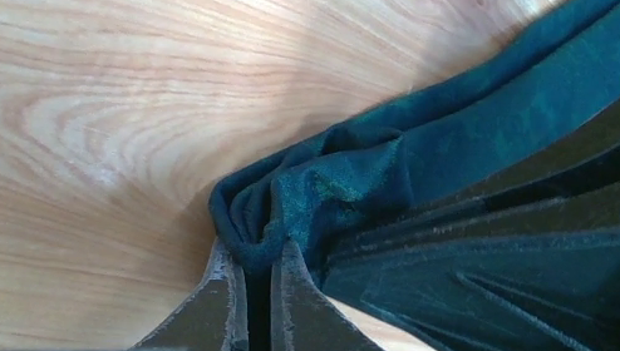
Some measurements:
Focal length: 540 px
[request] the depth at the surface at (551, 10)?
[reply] about 26.0 centimeters
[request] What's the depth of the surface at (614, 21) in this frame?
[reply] about 27.5 centimeters
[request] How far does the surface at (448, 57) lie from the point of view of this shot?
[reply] about 21.7 centimeters
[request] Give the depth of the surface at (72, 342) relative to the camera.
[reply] about 13.4 centimeters
